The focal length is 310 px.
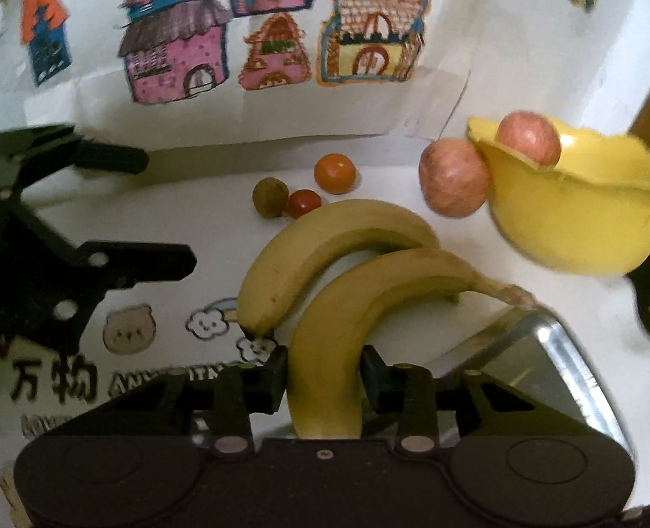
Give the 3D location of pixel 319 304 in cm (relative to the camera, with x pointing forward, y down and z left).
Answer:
(13.7, 1.7, 0.3)

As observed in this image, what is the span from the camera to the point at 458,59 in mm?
212

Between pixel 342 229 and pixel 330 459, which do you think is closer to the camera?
pixel 330 459

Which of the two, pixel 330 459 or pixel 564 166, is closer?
pixel 330 459

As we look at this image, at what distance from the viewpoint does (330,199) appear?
0.838 ft

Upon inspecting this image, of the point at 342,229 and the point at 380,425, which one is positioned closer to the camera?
the point at 380,425

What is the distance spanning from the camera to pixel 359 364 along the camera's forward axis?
0.407 ft

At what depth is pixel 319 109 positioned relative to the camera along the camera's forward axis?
22.9 centimetres

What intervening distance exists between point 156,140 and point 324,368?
0.206 metres

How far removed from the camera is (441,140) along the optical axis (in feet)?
0.777

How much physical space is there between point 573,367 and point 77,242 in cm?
40.2

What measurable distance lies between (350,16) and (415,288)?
0.605ft

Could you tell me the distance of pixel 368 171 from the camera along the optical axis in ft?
0.928

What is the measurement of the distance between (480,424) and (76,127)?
0.939 ft

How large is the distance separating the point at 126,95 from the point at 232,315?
0.175 m

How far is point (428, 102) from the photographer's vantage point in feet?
0.808

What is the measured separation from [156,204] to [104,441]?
22.1 cm

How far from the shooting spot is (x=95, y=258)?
9.3 cm

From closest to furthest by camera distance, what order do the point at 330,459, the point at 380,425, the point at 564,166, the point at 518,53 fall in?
the point at 330,459 < the point at 380,425 < the point at 518,53 < the point at 564,166

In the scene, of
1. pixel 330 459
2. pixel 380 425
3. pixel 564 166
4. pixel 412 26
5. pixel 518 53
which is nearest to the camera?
pixel 330 459

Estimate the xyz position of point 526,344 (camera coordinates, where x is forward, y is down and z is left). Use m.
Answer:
(0.195, 0.058, -0.148)

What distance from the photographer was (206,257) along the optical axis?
0.684ft

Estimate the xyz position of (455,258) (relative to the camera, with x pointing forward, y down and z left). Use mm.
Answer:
(170, -3, -74)
